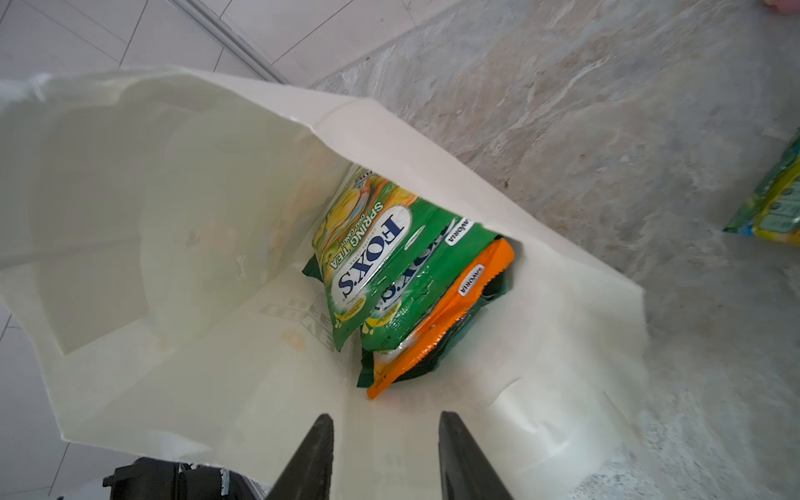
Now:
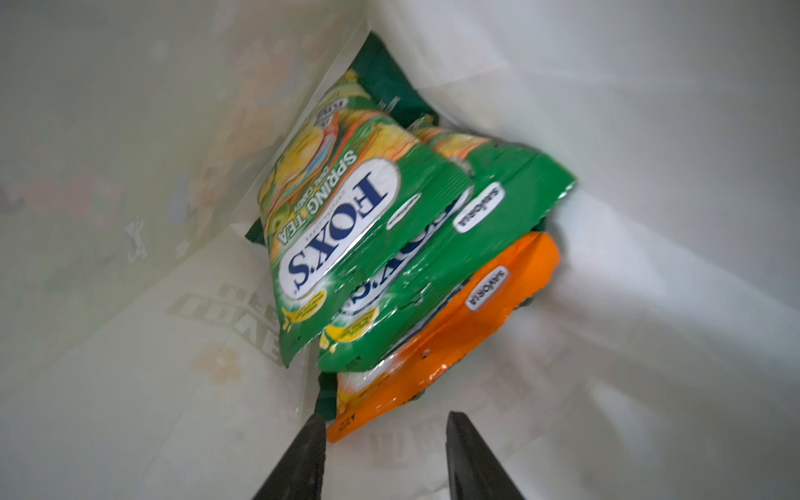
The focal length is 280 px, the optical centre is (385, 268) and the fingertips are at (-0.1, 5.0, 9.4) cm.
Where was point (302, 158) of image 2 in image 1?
[346, 210]
